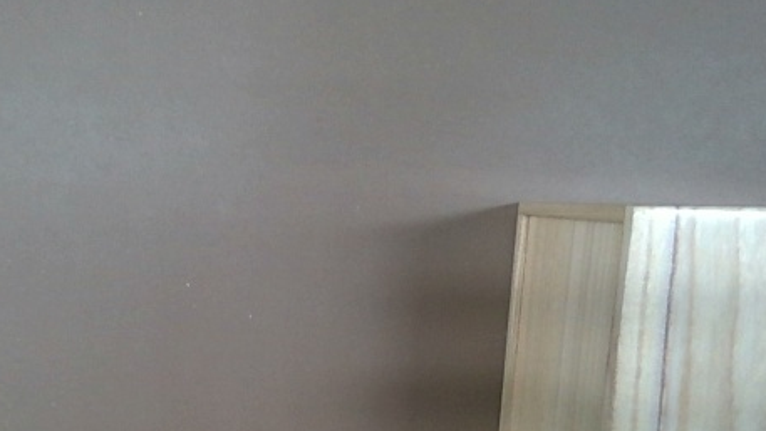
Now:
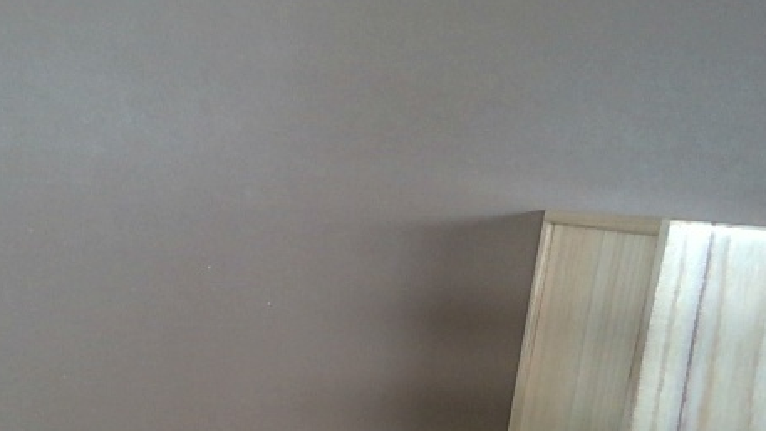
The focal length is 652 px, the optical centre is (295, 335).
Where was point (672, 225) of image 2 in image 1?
[636, 211]
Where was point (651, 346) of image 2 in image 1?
[625, 334]
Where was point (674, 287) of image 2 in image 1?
[644, 273]
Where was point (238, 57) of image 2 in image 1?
[201, 74]
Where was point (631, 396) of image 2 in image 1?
[609, 385]
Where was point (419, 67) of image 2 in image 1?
[382, 70]
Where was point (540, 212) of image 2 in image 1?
[514, 204]
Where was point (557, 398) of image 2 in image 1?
[543, 390]
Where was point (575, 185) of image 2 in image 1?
[548, 175]
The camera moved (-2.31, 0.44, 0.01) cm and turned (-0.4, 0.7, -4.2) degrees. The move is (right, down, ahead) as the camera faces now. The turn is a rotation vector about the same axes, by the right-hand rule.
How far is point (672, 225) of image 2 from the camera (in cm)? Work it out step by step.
Match in image 1: (636, 211)
Lens distortion: small
With the camera's turn undone = (636, 211) rotated by (0.4, -0.7, 4.2) degrees = (635, 232)
Parallax in x = 635 - 672 = -37 px
Pixels from centre = 635 - 295 = 340 px
Depth = (focal length * move right - pixels from centre * move ahead) / parallax = (652 * (-2.31) - 340 * 0.01) / (-37) = (-1506.12 - 3.4) / (-37) = -1509.52 / (-37) = 40.8 cm
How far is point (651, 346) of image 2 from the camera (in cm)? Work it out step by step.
Match in image 1: (625, 334)
Lens distortion: small
With the camera's turn undone = (625, 334) rotated by (0.4, -0.7, 4.2) degrees = (614, 353)
Parallax in x = 614 - 651 = -37 px
Pixels from centre = 614 - 295 = 319 px
Depth = (focal length * move right - pixels from centre * move ahead) / parallax = (652 * (-2.31) - 319 * 0.01) / (-37) = (-1506.12 - 3.19) / (-37) = -1509.31 / (-37) = 40.8 cm
